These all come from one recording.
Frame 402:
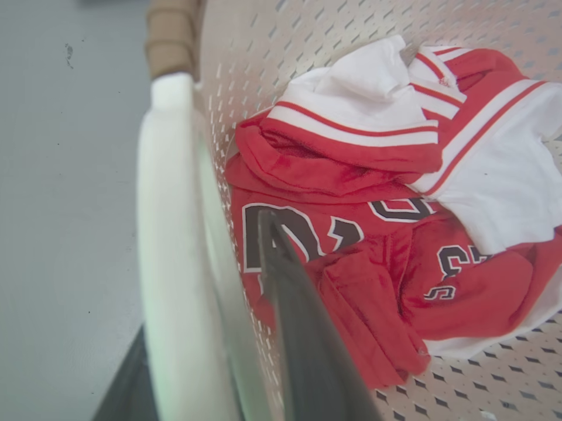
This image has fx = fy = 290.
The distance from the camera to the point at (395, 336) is 8 inches.
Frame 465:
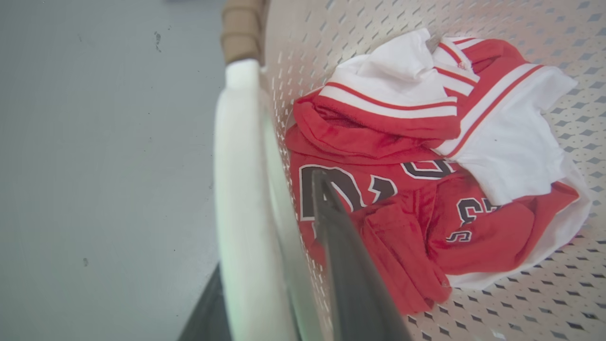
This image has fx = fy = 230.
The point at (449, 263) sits 8 inches from the camera.
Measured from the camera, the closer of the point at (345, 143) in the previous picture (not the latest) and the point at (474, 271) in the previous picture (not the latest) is the point at (345, 143) in the previous picture (not the latest).
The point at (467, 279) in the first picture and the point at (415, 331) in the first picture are 2 inches apart.
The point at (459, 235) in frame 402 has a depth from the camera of 9 inches.
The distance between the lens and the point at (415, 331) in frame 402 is 9 inches.
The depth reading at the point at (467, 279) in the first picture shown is 9 inches.
